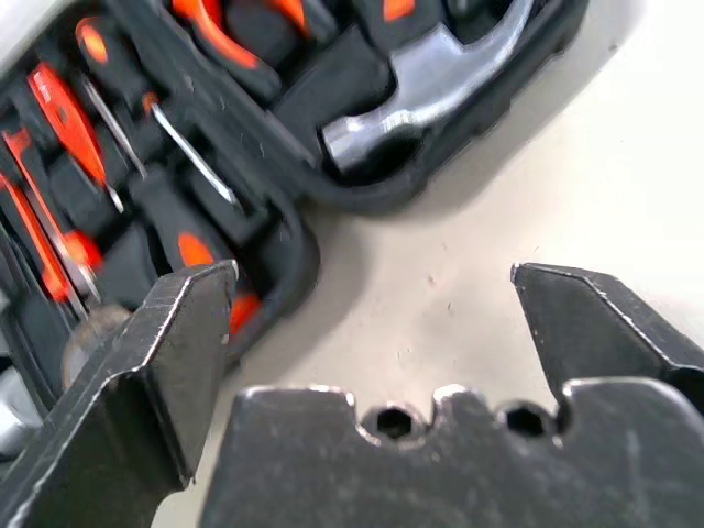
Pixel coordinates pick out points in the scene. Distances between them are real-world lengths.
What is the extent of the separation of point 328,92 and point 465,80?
0.053m

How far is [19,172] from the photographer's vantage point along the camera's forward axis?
231mm

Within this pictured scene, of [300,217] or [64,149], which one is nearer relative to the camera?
[300,217]

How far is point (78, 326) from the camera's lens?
7.92 inches

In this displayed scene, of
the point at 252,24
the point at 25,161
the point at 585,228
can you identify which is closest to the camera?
the point at 585,228

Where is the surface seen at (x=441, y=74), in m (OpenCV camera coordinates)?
(0.033, -0.064, 0.147)

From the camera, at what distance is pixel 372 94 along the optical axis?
16.0 cm

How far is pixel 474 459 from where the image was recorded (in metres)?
0.047

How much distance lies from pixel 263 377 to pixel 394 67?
132 mm

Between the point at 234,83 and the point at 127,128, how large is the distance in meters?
0.068

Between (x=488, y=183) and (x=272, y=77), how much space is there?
0.096m

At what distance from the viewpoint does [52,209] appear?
0.713 feet

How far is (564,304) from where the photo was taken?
84 millimetres

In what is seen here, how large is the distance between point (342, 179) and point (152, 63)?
0.121m

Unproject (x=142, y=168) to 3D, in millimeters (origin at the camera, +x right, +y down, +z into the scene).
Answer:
(-94, -44, 200)

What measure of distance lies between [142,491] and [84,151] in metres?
0.205

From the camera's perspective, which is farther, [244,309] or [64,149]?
[64,149]

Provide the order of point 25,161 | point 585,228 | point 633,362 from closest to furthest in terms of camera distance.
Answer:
1. point 633,362
2. point 585,228
3. point 25,161

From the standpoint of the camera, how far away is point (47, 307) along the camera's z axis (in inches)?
8.47

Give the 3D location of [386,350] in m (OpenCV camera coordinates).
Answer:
(0.015, 0.032, 0.161)

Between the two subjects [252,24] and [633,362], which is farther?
[252,24]

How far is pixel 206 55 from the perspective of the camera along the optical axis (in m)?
0.188

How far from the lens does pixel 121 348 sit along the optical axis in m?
0.063
